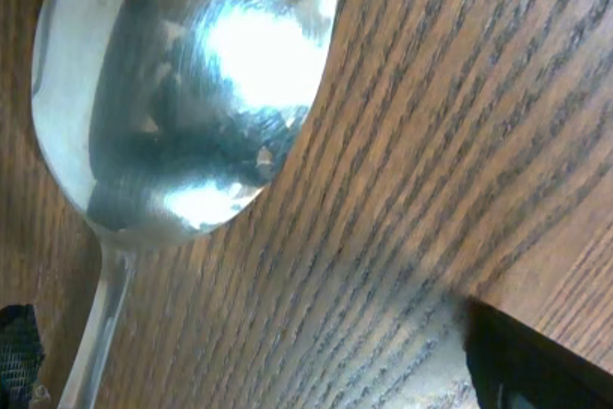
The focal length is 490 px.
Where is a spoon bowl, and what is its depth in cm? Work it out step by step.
Position in the image: (187, 51)
Opposite edges: (32, 69), (323, 69)
Size in pixels = 323 - 32 = 291 px
Physical size ≈ 4.2 cm
Distance = focal length * physical size / size in pixels = 490 * 4.2 / 291 = 7.1 cm
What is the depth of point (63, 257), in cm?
10.3
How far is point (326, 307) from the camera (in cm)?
9.8
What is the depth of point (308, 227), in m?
0.091
